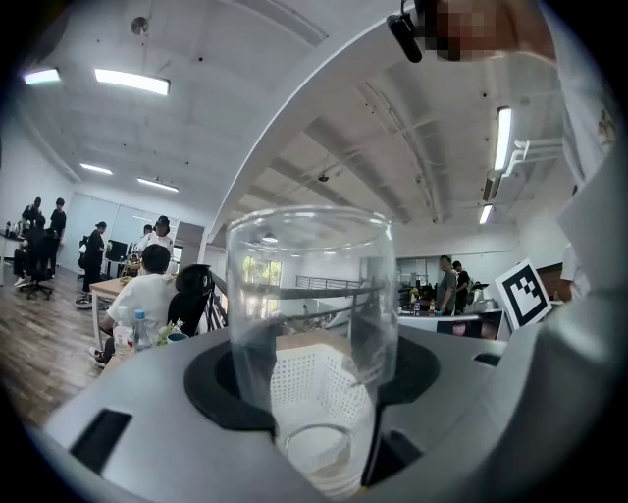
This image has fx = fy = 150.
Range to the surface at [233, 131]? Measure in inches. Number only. 87.7
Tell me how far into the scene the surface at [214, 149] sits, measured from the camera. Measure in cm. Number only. 263.3
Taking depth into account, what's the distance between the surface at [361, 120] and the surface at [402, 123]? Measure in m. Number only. 0.662
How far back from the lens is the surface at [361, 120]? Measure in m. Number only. 1.900
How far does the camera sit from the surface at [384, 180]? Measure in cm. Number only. 334.3
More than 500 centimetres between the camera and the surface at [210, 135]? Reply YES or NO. NO.
